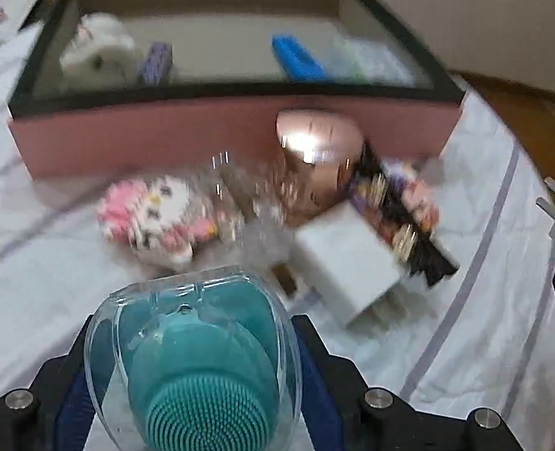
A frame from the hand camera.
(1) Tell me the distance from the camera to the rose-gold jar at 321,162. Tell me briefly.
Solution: Estimated at 18.6 cm.
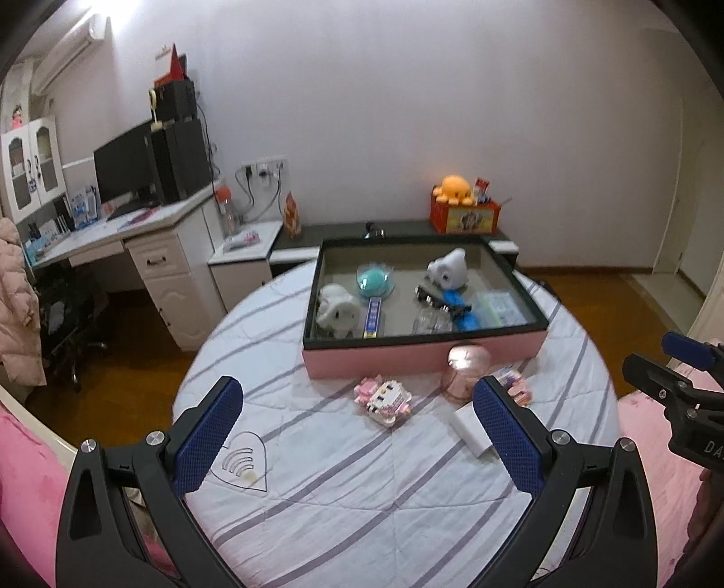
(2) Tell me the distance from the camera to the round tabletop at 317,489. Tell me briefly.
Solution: Estimated at 19.9 cm.
